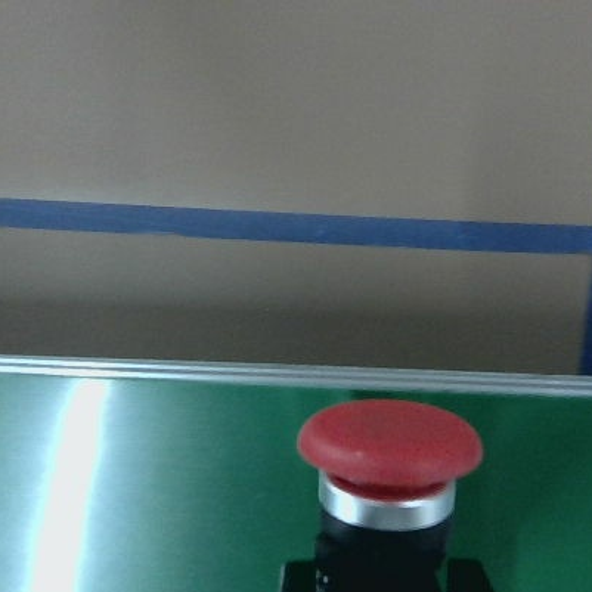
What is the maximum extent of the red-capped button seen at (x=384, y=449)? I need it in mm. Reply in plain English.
The true length of the red-capped button seen at (x=384, y=449), not its pixel size, is 40 millimetres.
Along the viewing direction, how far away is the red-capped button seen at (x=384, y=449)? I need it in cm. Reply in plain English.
The red-capped button seen at (x=384, y=449) appears at a camera distance of 14.1 centimetres.
